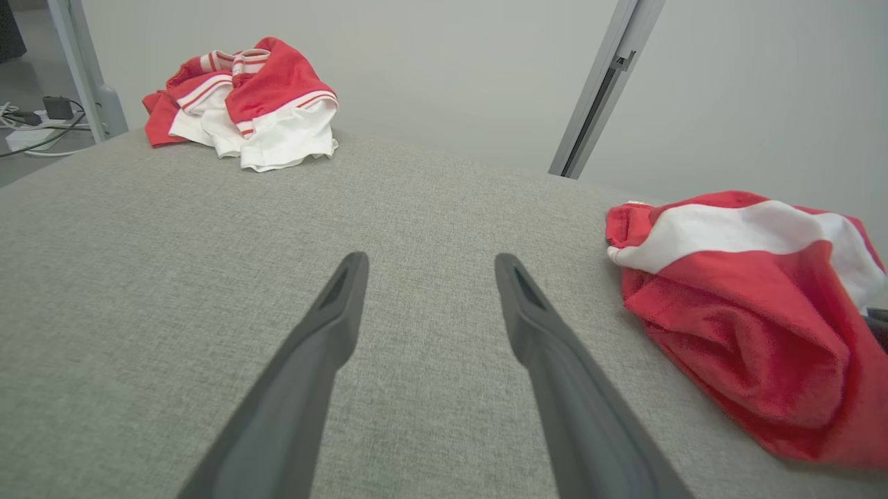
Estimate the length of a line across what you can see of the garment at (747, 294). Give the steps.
True size ≈ 13.9 cm
Edge pixels: (747, 193), (747, 430)
Size in the image = 430 - 193 = 237 px
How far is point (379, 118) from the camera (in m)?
0.699
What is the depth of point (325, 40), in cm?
62.3
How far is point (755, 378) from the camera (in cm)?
16.3
